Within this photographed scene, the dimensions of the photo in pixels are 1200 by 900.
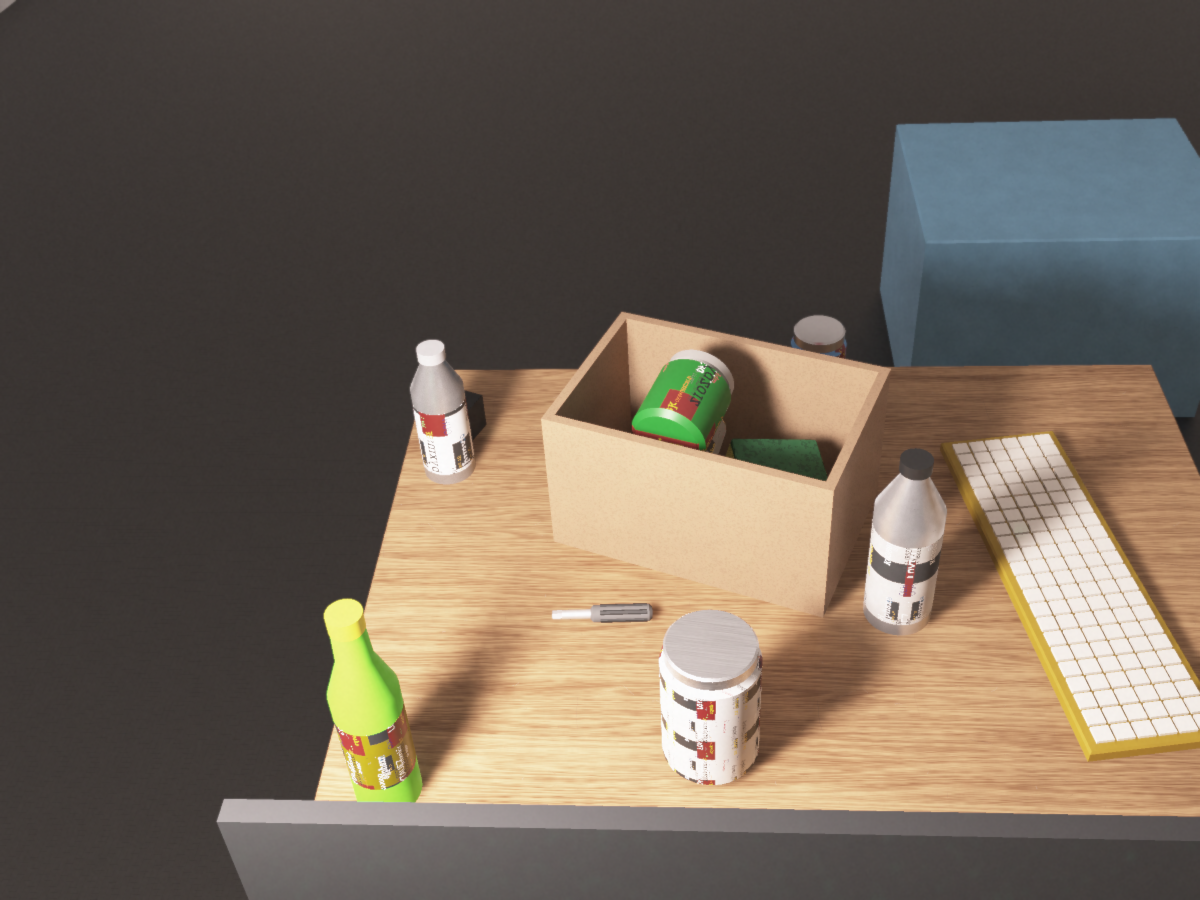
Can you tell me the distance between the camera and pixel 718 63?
4045 mm

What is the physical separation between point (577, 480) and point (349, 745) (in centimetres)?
37.4

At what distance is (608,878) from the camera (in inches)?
38.98

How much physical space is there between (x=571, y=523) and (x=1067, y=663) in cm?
50.8

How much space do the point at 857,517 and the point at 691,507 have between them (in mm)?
191

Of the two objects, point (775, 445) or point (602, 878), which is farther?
point (775, 445)

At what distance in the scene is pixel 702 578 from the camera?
4.444ft

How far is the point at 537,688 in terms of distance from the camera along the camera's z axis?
126.5 cm

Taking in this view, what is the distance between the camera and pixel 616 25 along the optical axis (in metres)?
4.31

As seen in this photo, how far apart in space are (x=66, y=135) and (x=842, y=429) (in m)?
3.23

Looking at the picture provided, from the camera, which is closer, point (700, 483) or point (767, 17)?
point (700, 483)

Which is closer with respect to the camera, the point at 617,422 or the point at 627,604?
the point at 627,604

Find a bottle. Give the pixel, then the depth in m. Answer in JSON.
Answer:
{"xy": [441, 417], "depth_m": 1.437}

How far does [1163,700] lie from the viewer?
119.7cm

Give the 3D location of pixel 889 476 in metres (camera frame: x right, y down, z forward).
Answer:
(0.323, 0.030, 1.470)

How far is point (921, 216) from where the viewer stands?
2485mm

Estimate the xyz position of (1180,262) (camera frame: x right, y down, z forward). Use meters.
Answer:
(1.064, -0.344, 2.412)

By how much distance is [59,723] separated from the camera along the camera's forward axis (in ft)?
7.20
